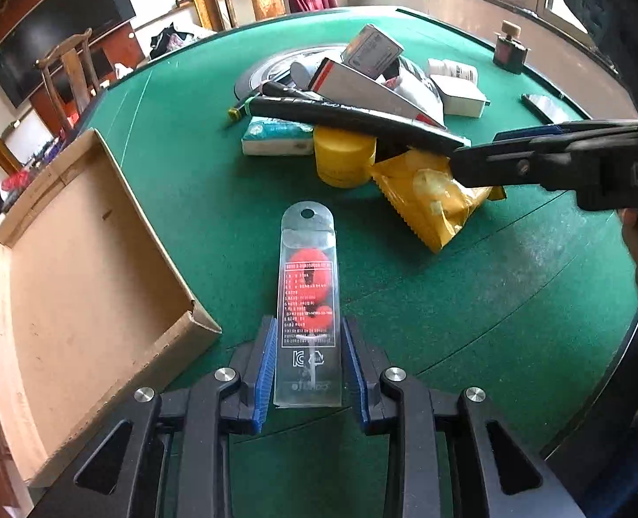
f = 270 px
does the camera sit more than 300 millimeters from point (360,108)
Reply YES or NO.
NO.
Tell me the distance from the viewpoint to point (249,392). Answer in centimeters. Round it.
7
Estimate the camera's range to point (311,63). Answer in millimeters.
231
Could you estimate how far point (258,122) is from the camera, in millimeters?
201
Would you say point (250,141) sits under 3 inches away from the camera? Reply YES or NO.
NO.
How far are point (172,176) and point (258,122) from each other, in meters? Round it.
0.09
